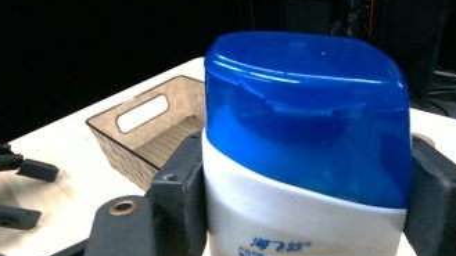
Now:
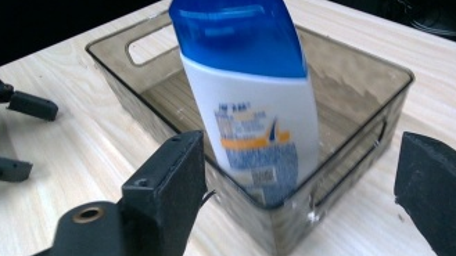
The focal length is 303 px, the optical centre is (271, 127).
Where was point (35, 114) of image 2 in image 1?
[38, 176]
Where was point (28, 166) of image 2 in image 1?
[38, 214]
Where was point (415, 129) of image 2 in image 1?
hidden
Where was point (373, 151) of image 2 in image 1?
hidden
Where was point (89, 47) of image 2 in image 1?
[88, 120]
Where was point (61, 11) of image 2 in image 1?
[49, 96]
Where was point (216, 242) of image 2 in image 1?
hidden
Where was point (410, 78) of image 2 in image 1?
hidden
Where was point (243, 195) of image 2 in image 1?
hidden
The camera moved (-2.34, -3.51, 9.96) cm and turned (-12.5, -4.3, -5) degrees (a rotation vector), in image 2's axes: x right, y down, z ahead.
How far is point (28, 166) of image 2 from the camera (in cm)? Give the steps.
Match in image 1: (38, 214)
Lens distortion: small
Corrected for the turn = (38, 214) rotated by (12.5, 4.3, 5) degrees = (75, 125)
Shift in x = 75 - 28 = 47 px
Pixels from centre = 75 - 271 = -196 px
Depth = (focal length * move right - pixels from centre * move ahead) / shift = (303 * (-2.34) - (-196) * 9.96) / 47 = (-709.02 - (-1952.16)) / 47 = 1243.14 / 47 = 26.4 cm
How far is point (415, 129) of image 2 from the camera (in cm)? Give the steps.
Match in image 1: hidden, so can't triangulate
Depth by eye: about 28.6 cm
